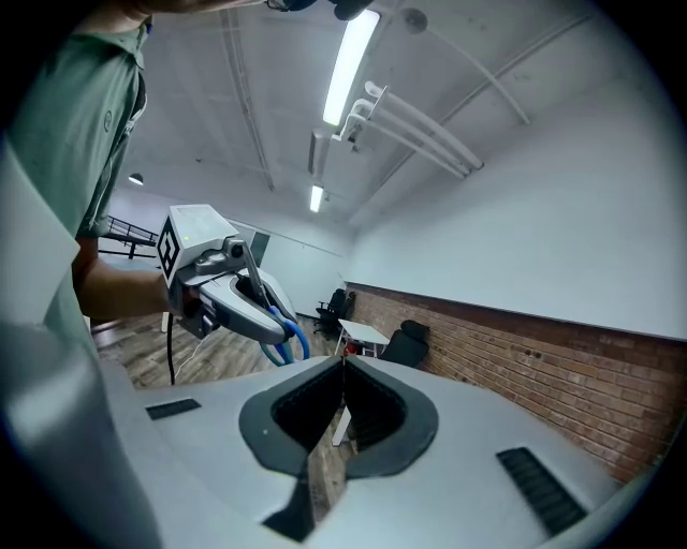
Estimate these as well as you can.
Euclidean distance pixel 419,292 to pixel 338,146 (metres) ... 1.84
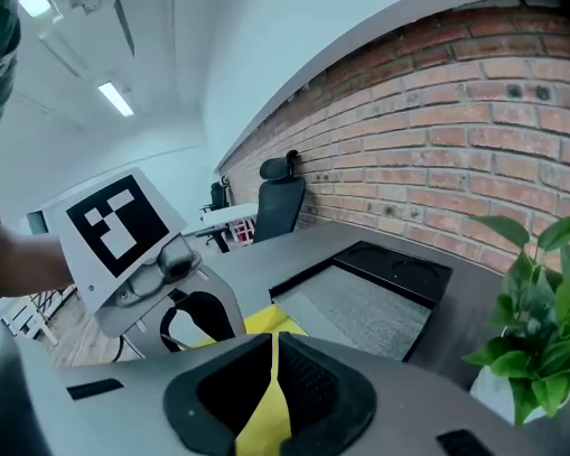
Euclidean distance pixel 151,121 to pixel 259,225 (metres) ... 4.05
